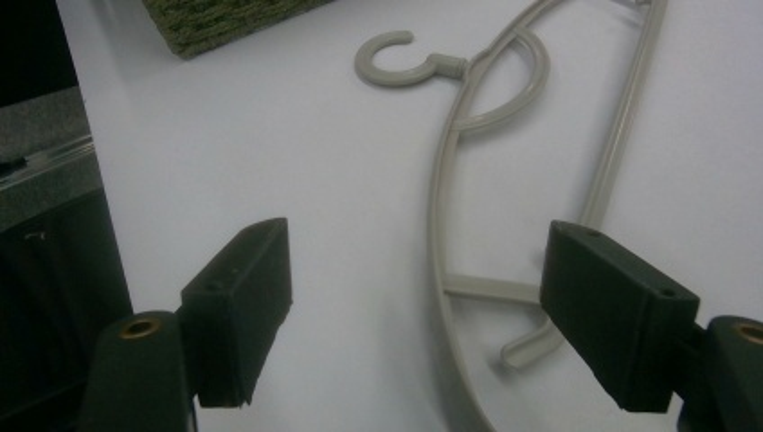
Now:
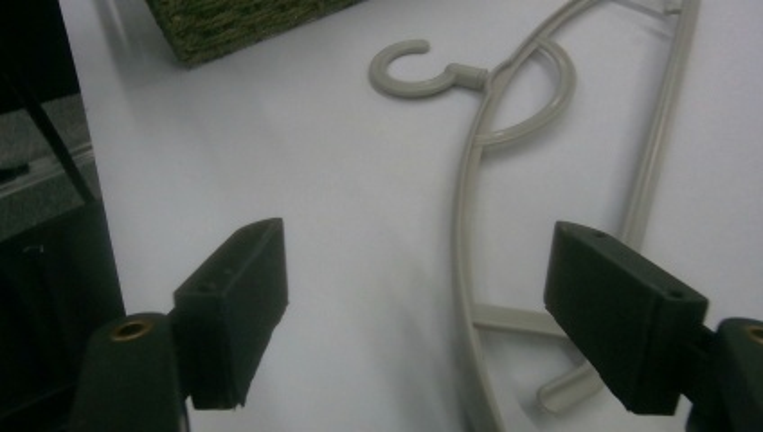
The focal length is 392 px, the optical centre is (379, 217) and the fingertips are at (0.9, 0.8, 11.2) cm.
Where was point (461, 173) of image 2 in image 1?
[438, 158]
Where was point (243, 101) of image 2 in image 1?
[235, 92]
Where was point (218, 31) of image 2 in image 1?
[210, 24]
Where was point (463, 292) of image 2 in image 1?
[436, 266]
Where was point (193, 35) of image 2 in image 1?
[186, 28]
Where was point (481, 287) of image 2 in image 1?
[453, 258]
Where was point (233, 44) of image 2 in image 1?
[224, 36]
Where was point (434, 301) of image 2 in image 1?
[410, 273]
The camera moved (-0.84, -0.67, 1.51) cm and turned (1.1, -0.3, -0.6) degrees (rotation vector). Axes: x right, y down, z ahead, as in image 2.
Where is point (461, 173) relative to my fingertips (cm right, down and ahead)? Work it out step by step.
Match in image 1: (438, 158)
Lens distortion: small
With the camera's turn undone = (438, 158) rotated by (-1.1, 0.3, 0.6) degrees = (441, 166)
Disparity in x = 441 - 461 = -20 px
Pixels from centre = 441 - 379 = 62 px
Depth = (focal length * move right - pixels from centre * move ahead) / disparity = (392 * (-0.84) - 62 * 1.51) / (-20) = (-329.28 - 93.62) / (-20) = -422.9 / (-20) = 21.1 cm
Right of the camera = (x - centre x) * depth / focal length = (461 - 379) * 21.1 / 392 = 4.4 cm
Down from the camera = (y - centre y) * depth / focal length = (173 - 217) * 21.1 / 392 = -2.4 cm
Offset = (right, down, depth) - fingertips = (4.4, -2.4, 21.1) - (0.9, 0.8, 11.2) = (3.5, -3.2, 9.9) cm
Between the fingers? no
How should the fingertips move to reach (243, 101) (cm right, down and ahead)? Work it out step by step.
Match in image 1: (235, 92)
Lens distortion: small
With the camera's turn undone = (235, 92) rotated by (-1.1, 0.3, 0.6) degrees = (239, 99)
Disparity in x = 239 - 243 = -4 px, too small to triangulate
Depth ~ 26.4 cm
Right of the camera = (x - centre x) * depth / focal length = (243 - 379) * 26.4 / 392 = -9.2 cm
Down from the camera = (y - centre y) * depth / focal length = (101 - 217) * 26.4 / 392 = -7.8 cm
Offset = (right, down, depth) - fingertips = (-9.2, -7.8, 26.4) - (0.9, 0.8, 11.2) = (-10.1, -8.6, 15.2) cm
Between the fingers? no
